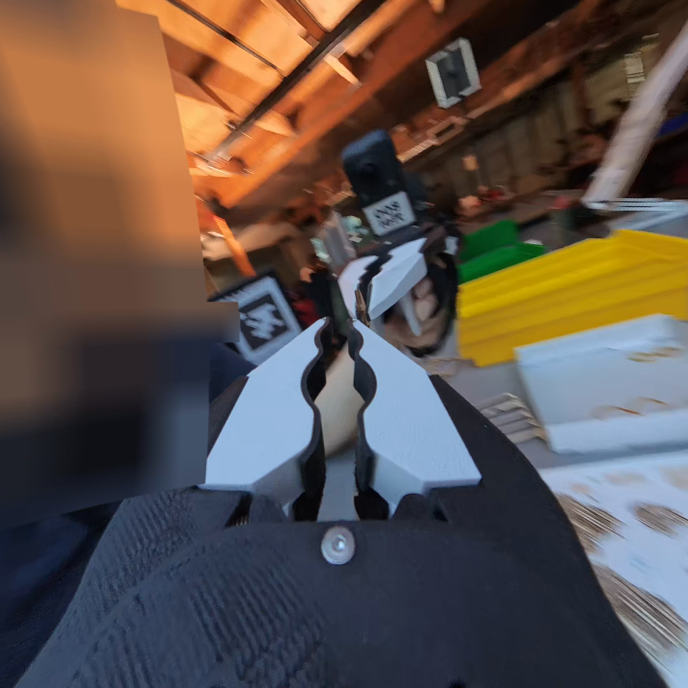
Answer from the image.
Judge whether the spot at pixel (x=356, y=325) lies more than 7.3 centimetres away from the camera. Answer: yes
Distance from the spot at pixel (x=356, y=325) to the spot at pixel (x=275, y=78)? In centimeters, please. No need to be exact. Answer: 523 centimetres
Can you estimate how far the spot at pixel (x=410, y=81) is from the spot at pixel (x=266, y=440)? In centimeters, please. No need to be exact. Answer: 574 centimetres
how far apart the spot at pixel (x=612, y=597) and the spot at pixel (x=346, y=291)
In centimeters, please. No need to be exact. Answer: 25 centimetres
